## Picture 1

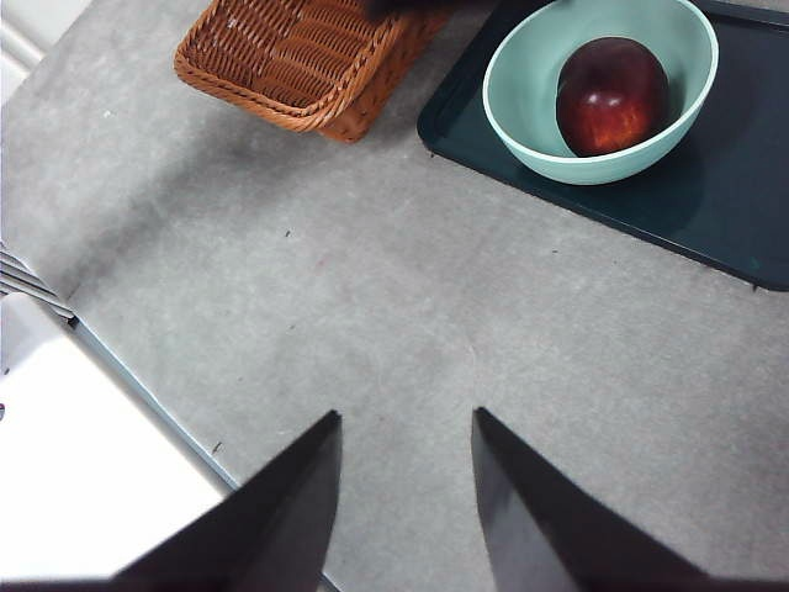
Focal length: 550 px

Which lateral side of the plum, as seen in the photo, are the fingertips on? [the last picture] Left.
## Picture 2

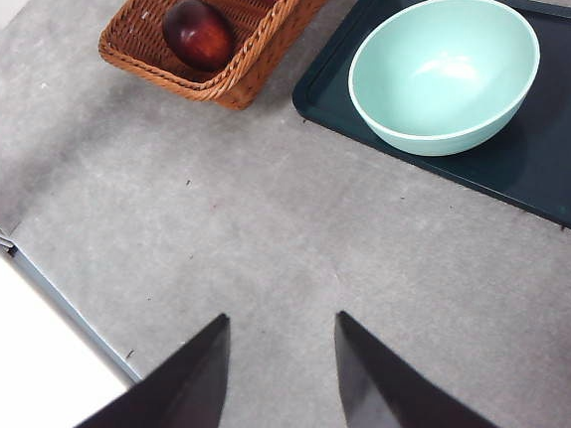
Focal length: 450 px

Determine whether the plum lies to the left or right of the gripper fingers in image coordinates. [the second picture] Left.
